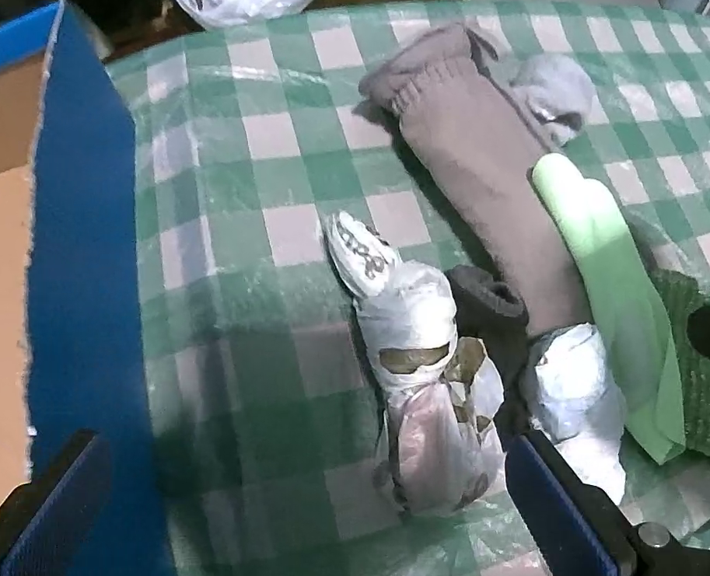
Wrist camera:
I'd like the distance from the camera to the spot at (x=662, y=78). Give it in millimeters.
326
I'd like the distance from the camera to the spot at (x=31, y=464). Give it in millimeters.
99
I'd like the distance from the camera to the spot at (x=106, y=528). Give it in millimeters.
133
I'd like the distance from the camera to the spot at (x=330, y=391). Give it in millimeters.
220
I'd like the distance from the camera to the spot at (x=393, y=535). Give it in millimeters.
195
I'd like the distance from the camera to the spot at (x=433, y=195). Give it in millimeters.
274
